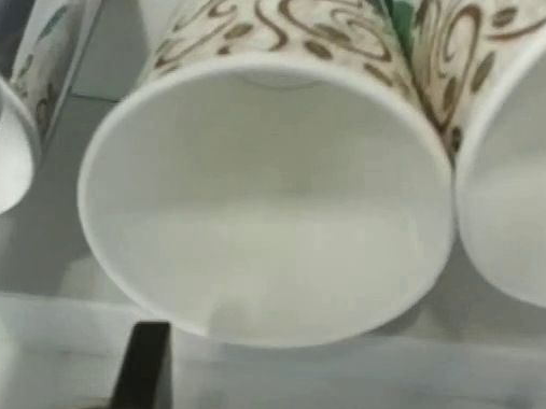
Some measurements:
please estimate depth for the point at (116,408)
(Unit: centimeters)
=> 12.1 centimeters
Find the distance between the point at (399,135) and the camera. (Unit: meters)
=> 0.177 meters
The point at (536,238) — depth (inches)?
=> 7.4 inches
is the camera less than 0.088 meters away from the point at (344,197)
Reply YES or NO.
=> NO
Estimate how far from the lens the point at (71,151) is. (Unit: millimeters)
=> 270 millimeters
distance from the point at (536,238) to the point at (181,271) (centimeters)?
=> 8.7 centimeters
